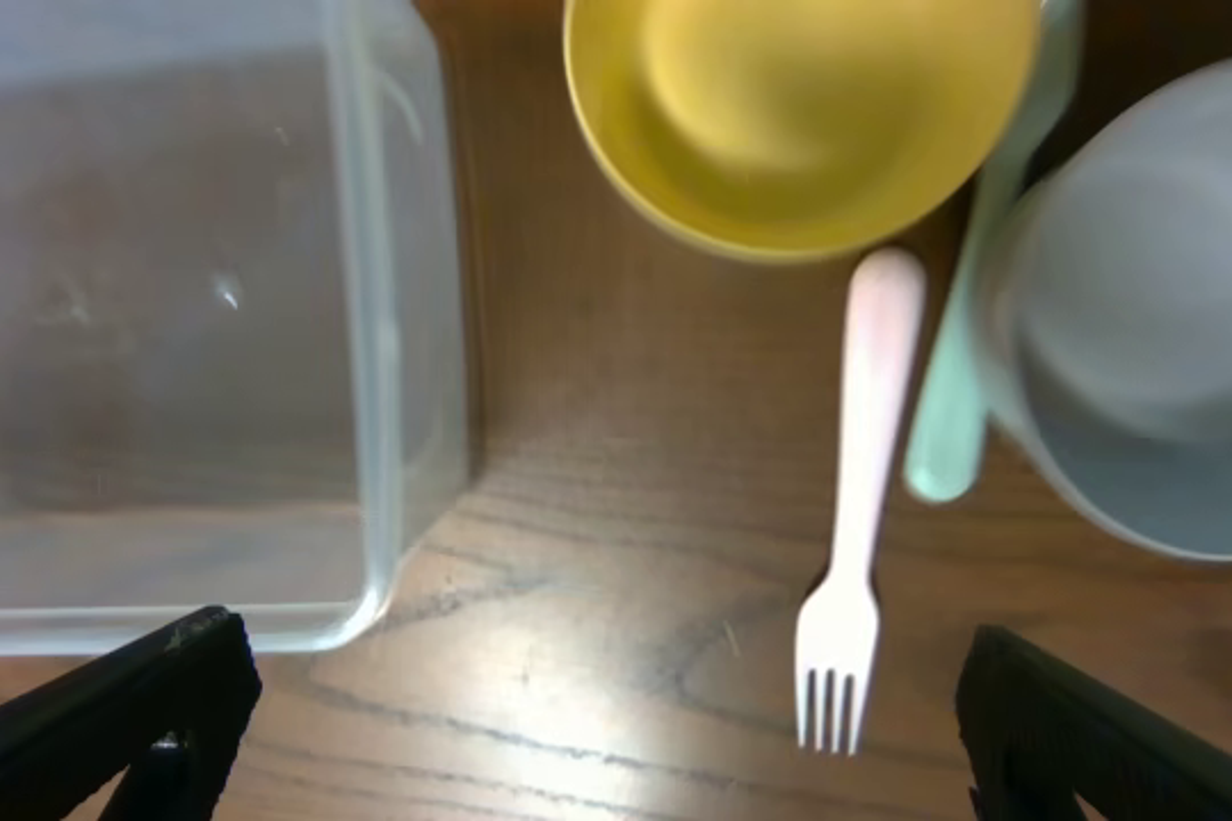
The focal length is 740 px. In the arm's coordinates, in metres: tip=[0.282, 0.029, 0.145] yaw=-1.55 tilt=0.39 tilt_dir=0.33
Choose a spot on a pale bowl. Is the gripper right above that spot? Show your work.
Pale bowl: pixel (1182, 320)
Going straight down, the gripper lands at: (655, 484)
Offset right in the image ≈ 0.157 m
Offset up in the image ≈ 0.055 m
Image right, in the arm's axes = (cos(yaw), sin(yaw)) = (cos(-1.55), sin(-1.55)) = (0.021, -1.000)
Image up, in the arm's axes = (-sin(yaw), cos(yaw)) = (1.000, 0.021)
Move = offset right × image right + offset up × image up = 0.157 × (0.021, -1.000) + 0.055 × (1.000, 0.021) = (0.058, -0.156) m
Target = tip + move = (0.282, 0.029) + (0.058, -0.156) = (0.340, -0.127) m
Length of the move = √(0.058² + (-0.156)²) = 0.166 m
Lined up (within 0.02 m)? 0.166 ≥ 0.02, so no
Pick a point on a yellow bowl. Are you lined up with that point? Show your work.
Yellow bowl: pixel (799, 115)
Going straight down, the gripper lands at: (655, 484)
Offset right in the image ≈ 0.044 m
Offset up in the image ≈ 0.118 m
Image right, in the arm's axes = (cos(yaw), sin(yaw)) = (cos(-1.55), sin(-1.55)) = (0.021, -1.000)
Image up, in the arm's axes = (-sin(yaw), cos(yaw)) = (1.000, 0.021)
Move = offset right × image right + offset up × image up = 0.044 × (0.021, -1.000) + 0.118 × (1.000, 0.021) = (0.119, -0.042) m
Target = tip + move = (0.282, 0.029) + (0.119, -0.042) = (0.401, -0.013) m
Length of the move = √(0.119² + (-0.042)²) = 0.126 m
Lined up (within 0.02 m)? 0.126 ≥ 0.02, so no
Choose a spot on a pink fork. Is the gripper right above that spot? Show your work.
Pink fork: pixel (856, 502)
Going straight down, the gripper lands at: (655, 484)
Offset right in the image ≈ 0.064 m
Offset up in the image ≈ -0.003 m
Image right, in the arm's axes = (cos(yaw), sin(yaw)) = (cos(-1.55), sin(-1.55)) = (0.021, -1.000)
Image up, in the arm's axes = (-sin(yaw), cos(yaw)) = (1.000, 0.021)
Move = offset right × image right + offset up × image up = 0.064 × (0.021, -1.000) + (-0.003) × (1.000, 0.021) = (-0.002, -0.064) m
Target = tip + move = (0.282, 0.029) + (-0.002, -0.064) = (0.280, -0.035) m
Length of the move = √((-0.002)² + (-0.064)²) = 0.064 m
Lined up (within 0.02 m)? 0.064 ≥ 0.02, so no
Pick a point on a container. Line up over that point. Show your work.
Container: pixel (144, 343)
Going straight down, the gripper lands at: (655, 484)
Offset right in the image ≈ -0.186 m
Offset up in the image ≈ 0.048 m
Image right, in the arm's axes = (cos(yaw), sin(yaw)) = (cos(-1.55), sin(-1.55)) = (0.021, -1.000)
Image up, in the arm's axes = (-sin(yaw), cos(yaw)) = (1.000, 0.021)
Move = offset right × image right + offset up × image up = -0.186 × (0.021, -1.000) + 0.048 × (1.000, 0.021) = (0.044, 0.187) m
Target = tip + move = (0.282, 0.029) + (0.044, 0.187) = (0.326, 0.216) m
Length of the move = √(0.044² + 0.187²) = 0.192 m
Already lined up (within 0.02 m)? 0.192 ≥ 0.02, so no
